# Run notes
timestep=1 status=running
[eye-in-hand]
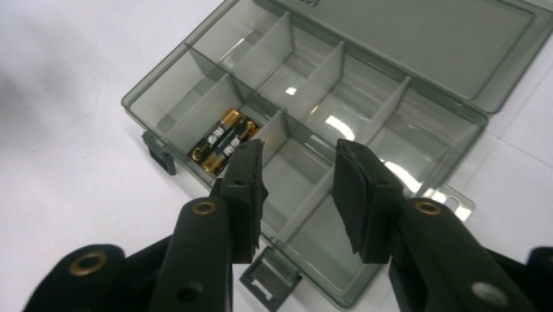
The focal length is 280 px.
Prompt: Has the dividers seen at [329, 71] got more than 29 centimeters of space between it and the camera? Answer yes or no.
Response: no

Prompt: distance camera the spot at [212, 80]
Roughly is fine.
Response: 24 centimeters

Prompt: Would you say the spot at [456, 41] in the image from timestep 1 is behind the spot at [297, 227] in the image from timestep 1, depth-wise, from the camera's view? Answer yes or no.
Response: yes

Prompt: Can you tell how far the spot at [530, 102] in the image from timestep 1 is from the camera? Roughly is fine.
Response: 19 centimeters

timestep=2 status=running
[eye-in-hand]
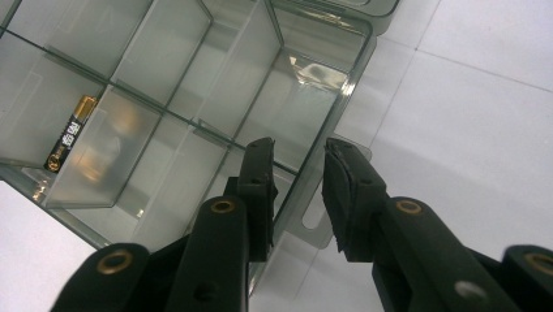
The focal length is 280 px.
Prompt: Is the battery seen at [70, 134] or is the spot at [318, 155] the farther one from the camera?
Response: the battery seen at [70, 134]

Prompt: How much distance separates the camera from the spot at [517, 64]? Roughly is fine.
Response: 13 centimeters

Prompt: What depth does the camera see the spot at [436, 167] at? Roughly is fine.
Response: 13 centimeters

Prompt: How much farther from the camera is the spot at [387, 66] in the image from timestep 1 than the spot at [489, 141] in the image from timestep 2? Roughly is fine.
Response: 5 centimeters

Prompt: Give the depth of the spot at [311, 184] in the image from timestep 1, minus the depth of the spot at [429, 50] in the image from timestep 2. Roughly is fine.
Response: 6 centimeters

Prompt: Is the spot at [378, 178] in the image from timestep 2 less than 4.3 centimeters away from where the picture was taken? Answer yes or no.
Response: no

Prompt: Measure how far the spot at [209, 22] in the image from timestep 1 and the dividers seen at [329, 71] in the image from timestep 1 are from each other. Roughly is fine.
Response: 10 centimeters

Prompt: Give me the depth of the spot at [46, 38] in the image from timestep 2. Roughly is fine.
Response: 20 centimeters

